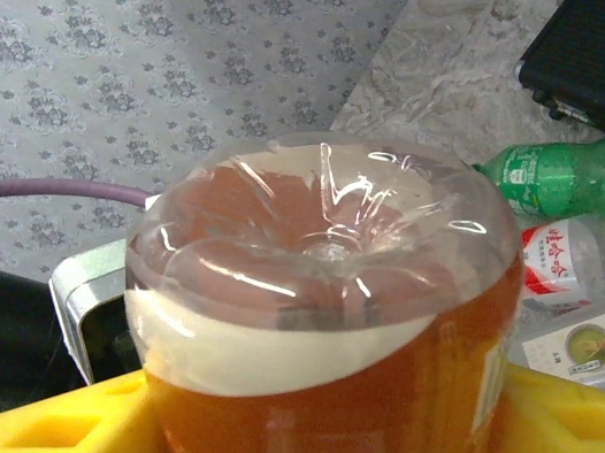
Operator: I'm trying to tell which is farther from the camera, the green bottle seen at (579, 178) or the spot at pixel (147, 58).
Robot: As for the green bottle seen at (579, 178) and the spot at pixel (147, 58), the farther away is the spot at pixel (147, 58).
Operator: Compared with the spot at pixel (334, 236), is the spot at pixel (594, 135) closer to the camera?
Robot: No.
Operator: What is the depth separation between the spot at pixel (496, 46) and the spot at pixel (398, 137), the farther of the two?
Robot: The front-to-back separation from the spot at pixel (496, 46) back to the spot at pixel (398, 137) is 3.3 inches.
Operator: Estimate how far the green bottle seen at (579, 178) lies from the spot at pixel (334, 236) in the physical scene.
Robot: The straight-line distance between the spot at pixel (334, 236) and the green bottle seen at (579, 178) is 12.4 inches.
